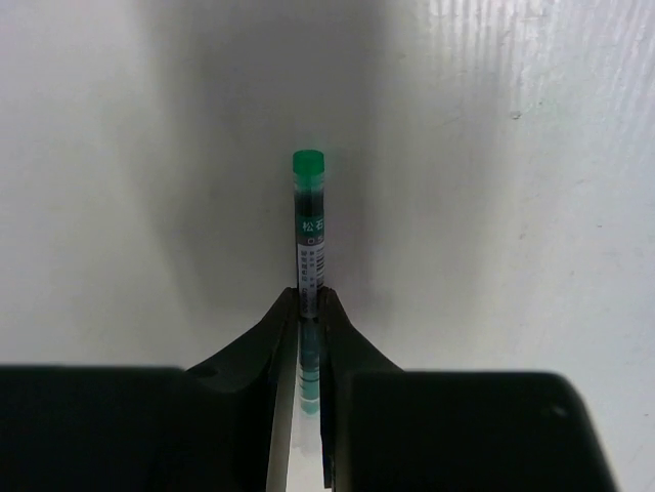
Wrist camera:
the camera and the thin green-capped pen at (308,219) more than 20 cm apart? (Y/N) N
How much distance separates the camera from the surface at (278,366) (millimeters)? 79 mm
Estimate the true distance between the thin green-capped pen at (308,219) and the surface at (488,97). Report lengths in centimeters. 6.3 cm
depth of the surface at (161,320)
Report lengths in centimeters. 17.5 cm
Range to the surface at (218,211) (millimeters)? 141 mm
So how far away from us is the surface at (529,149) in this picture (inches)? 4.6 in
